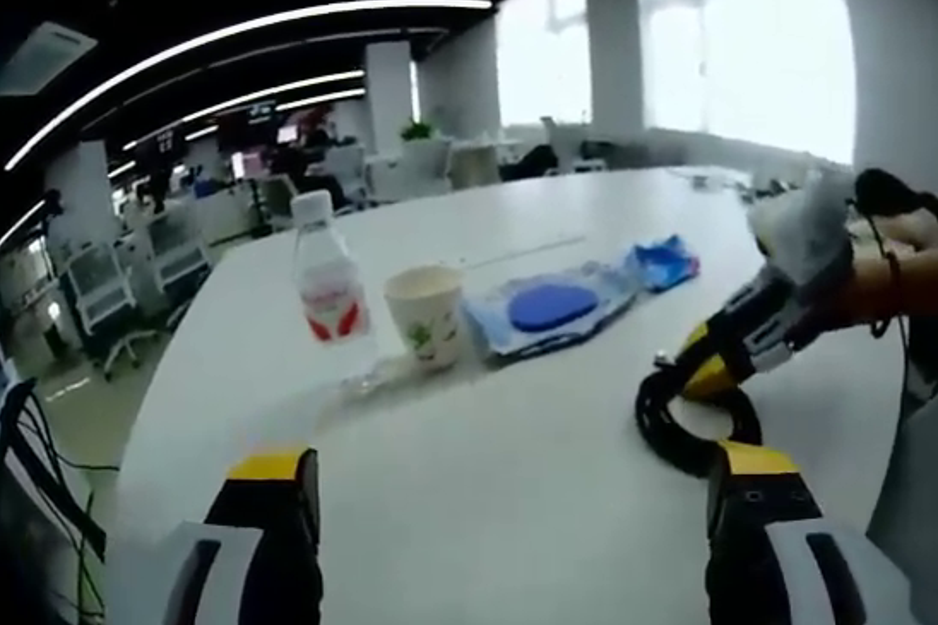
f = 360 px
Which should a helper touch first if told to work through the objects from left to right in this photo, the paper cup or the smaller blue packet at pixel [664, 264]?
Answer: the paper cup
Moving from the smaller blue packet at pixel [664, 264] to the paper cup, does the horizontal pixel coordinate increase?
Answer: no
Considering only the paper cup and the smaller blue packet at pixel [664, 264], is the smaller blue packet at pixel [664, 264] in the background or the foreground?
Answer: the background
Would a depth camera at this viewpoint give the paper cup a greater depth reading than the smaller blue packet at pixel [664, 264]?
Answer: no
